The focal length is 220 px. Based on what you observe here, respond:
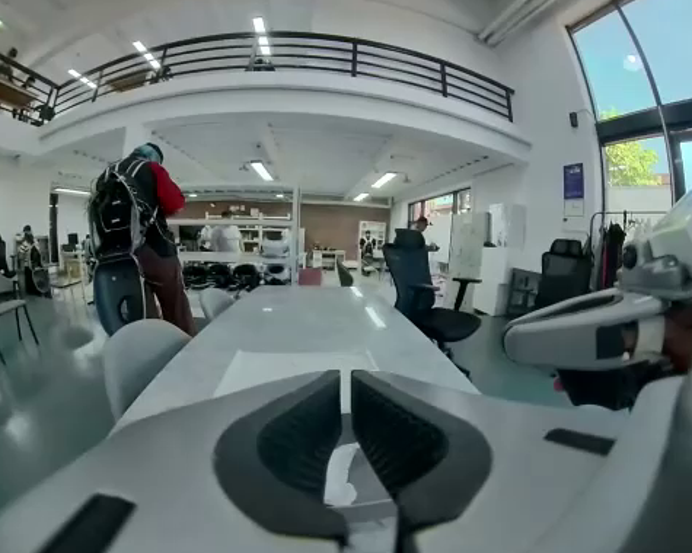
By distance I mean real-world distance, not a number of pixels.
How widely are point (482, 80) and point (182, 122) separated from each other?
4.29 m

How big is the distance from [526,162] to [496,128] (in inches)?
31.20

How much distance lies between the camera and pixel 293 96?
1947 mm

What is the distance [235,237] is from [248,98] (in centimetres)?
215.3

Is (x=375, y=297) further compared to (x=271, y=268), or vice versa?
(x=271, y=268)

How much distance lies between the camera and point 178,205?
40.21 inches

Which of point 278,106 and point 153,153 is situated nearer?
point 153,153

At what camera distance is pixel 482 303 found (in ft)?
10.26

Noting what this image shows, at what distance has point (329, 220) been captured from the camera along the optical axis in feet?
15.95

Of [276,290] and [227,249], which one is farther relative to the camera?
[227,249]

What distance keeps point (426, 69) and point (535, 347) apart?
3.67 m

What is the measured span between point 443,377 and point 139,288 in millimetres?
1243

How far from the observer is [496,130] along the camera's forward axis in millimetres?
2372

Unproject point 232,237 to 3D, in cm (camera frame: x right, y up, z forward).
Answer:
(-187.0, 62.6, 334.4)

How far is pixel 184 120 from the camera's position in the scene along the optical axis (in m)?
1.88

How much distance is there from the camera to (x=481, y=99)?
2.43 m

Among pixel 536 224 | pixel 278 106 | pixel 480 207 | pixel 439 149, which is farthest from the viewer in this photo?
pixel 480 207

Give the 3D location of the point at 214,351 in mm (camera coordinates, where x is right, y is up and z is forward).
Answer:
(-326, -190, 490)

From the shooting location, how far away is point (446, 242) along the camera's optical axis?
14.341 feet

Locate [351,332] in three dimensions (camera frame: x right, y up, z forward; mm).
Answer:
(18, -175, 676)

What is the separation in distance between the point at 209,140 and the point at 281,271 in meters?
2.56

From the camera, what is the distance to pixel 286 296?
3.369 ft

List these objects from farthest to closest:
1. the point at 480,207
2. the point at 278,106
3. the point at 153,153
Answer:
the point at 480,207 → the point at 278,106 → the point at 153,153
